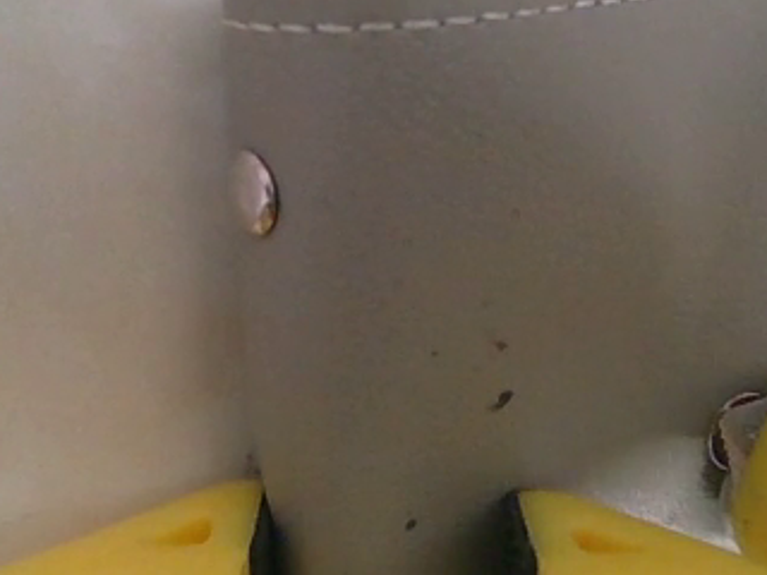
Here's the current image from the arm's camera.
The card holder seen at <574, 279> lies to the gripper's right.
In the gripper's own frame, the card holder seen at <574, 279>'s up/down displacement from the approach line is 2.8 centimeters up.
